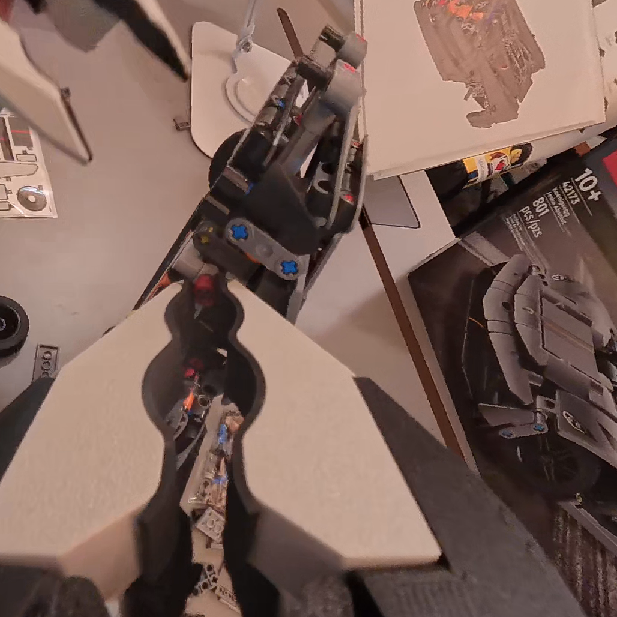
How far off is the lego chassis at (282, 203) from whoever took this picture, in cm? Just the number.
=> 13
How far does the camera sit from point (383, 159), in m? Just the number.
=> 0.45
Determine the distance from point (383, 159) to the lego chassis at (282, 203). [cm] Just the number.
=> 34
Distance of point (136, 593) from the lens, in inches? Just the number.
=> 11
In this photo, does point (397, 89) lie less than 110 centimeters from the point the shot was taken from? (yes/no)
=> yes
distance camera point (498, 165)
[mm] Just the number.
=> 480
